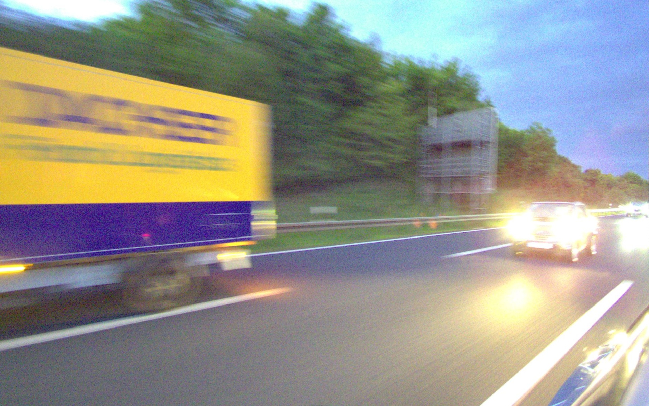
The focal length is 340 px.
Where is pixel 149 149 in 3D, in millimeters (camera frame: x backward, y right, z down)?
(-4311, -2190, -617)

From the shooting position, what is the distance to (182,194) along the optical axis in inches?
180

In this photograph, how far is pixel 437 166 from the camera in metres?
26.3

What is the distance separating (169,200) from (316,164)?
47.3 ft

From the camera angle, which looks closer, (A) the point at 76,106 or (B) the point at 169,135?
(A) the point at 76,106

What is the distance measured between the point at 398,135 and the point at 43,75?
22.0m

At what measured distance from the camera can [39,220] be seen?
11.7ft

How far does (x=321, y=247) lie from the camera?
10.7 metres

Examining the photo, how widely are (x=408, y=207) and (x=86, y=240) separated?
20846 mm

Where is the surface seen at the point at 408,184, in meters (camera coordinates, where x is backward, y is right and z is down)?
(-27.27, 7.22, -1.11)

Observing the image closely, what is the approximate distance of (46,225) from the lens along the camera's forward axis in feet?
11.9

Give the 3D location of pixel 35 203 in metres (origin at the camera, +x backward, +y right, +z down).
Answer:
(-3.56, -3.02, 0.05)

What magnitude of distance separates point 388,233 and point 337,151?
25.2 feet

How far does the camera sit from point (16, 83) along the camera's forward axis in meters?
3.46

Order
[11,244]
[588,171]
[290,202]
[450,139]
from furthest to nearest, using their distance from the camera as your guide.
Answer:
1. [588,171]
2. [450,139]
3. [290,202]
4. [11,244]

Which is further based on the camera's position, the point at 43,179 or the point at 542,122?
the point at 542,122

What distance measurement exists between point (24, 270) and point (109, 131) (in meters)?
1.76

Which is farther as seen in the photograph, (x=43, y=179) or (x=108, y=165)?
(x=108, y=165)

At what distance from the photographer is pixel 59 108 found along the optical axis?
12.2ft

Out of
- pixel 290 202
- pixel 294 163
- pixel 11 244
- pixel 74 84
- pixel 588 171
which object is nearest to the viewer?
pixel 11 244

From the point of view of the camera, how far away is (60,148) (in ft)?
12.2

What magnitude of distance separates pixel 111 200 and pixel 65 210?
0.47m

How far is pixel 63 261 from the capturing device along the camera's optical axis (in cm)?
372
